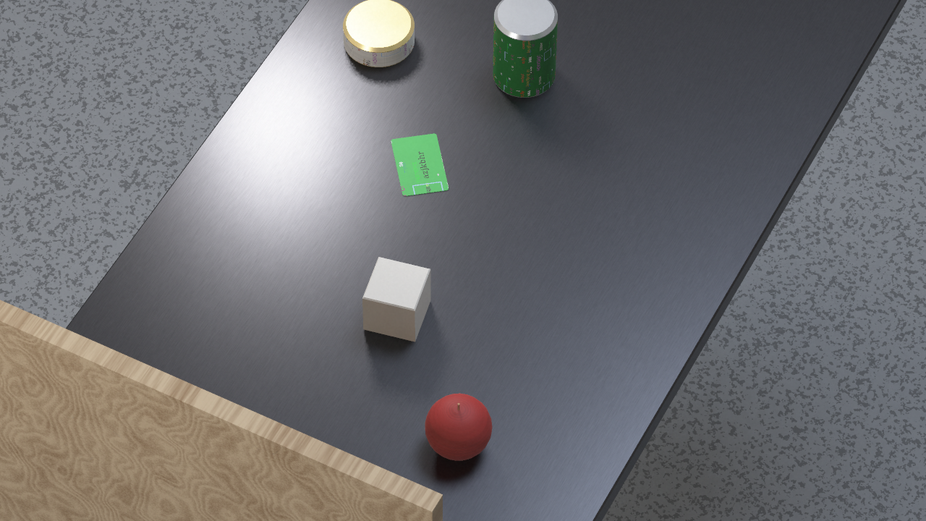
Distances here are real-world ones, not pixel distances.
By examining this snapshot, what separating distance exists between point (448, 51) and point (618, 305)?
0.423 meters

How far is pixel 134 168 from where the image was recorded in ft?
16.083

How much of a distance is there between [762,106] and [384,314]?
554 millimetres

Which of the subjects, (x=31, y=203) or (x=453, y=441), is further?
(x=31, y=203)

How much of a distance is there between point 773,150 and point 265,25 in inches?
60.23

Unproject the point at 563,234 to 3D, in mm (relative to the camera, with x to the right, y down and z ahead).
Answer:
(114, -30, 3653)

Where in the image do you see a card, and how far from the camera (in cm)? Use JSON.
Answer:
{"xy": [419, 165], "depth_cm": 371.2}

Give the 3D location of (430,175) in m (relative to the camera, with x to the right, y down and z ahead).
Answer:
(-0.037, -0.098, 3.703)

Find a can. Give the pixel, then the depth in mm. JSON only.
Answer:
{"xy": [524, 46], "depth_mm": 3698}

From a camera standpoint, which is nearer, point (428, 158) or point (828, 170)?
point (428, 158)

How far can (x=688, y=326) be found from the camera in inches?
140.71

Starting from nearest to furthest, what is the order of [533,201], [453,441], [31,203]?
[453,441] → [533,201] → [31,203]

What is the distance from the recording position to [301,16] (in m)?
3.852

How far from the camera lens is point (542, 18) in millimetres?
3705

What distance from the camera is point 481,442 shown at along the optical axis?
3428 millimetres

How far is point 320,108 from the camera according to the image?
3.765m

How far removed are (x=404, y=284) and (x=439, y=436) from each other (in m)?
0.200

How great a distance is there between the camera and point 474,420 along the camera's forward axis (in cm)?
342.0

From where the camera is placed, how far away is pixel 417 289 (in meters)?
3.529
